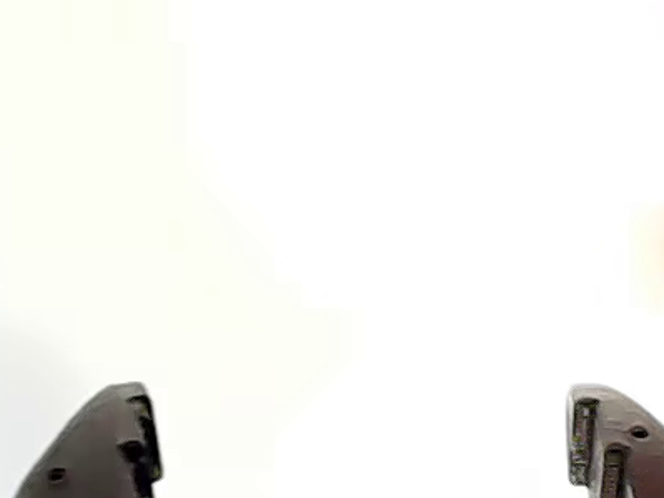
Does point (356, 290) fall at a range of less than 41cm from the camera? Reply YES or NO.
YES.
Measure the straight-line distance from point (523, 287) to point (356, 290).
3.1cm.
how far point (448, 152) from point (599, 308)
4.0cm.
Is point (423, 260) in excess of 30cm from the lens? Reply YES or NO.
NO.
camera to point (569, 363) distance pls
16.6cm.
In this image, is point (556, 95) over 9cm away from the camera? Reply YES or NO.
YES.
